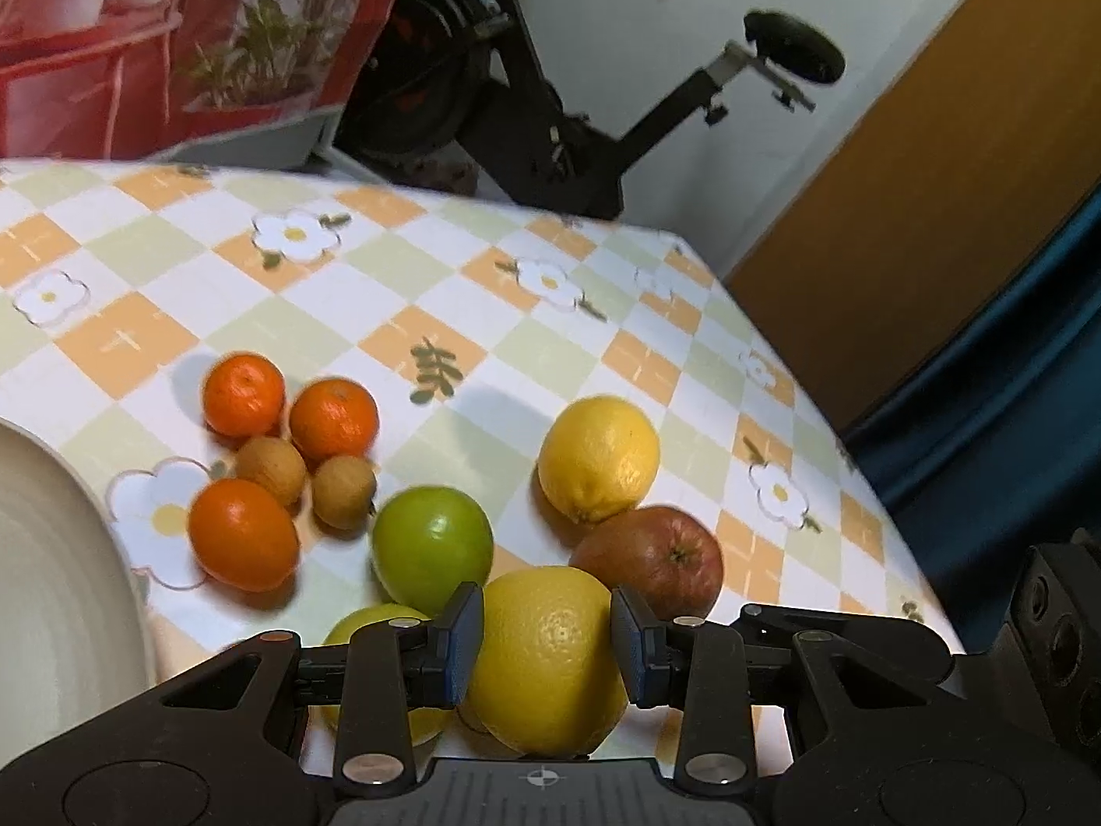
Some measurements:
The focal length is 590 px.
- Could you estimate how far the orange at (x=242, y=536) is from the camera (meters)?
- 0.17m
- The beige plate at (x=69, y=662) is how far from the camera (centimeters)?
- 14cm
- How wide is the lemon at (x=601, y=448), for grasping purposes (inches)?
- 2in
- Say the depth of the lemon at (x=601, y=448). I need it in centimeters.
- 25cm
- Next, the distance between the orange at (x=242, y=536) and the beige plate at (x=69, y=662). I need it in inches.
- 3in
